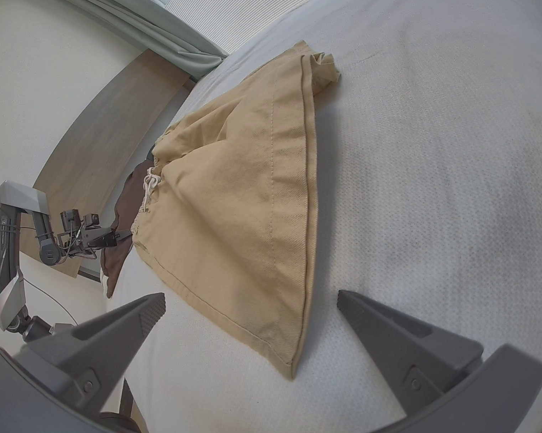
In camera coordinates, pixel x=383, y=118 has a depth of 10.9 centimetres.
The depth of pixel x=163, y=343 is 16.1 centimetres.
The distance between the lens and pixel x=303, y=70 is 9.2 centimetres.
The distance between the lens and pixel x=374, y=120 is 11.3 centimetres.
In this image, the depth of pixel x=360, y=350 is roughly 7.3 centimetres.
